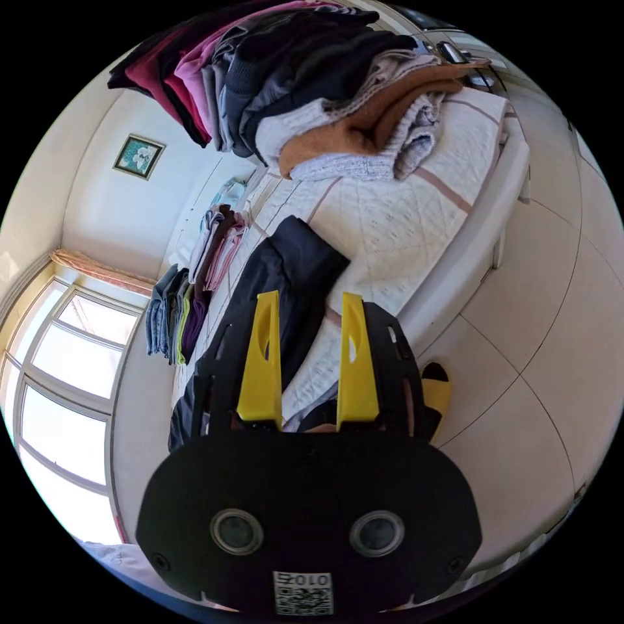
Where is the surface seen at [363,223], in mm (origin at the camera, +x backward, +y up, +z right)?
(-188, 109, 60)

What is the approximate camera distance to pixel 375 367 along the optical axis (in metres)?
0.074

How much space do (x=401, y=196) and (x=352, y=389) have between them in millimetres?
203

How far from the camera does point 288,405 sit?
0.272 meters

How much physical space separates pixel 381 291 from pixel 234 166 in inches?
95.46

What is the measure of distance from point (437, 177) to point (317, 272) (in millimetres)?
180

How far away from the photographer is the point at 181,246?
187.4 cm

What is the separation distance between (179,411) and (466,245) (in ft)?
2.919

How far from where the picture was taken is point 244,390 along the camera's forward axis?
6.6 cm

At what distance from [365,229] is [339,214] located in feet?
0.160

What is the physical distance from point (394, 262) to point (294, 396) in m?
0.230

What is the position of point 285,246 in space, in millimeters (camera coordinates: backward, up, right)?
(-225, 94, -34)

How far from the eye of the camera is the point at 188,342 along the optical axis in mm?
749

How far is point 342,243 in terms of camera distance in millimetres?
206

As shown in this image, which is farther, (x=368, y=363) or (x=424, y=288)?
(x=424, y=288)

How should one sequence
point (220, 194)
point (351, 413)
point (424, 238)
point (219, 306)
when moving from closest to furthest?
1. point (351, 413)
2. point (424, 238)
3. point (219, 306)
4. point (220, 194)

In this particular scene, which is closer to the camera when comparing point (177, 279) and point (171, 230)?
point (177, 279)

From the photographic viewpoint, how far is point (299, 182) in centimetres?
38.3

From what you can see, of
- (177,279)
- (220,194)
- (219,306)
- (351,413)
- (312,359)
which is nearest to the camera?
(351,413)

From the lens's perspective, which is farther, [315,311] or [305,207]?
[305,207]

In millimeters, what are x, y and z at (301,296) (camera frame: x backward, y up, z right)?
(-188, 24, -9)

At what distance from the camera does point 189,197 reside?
5.275 ft

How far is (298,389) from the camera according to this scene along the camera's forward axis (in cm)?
26.1
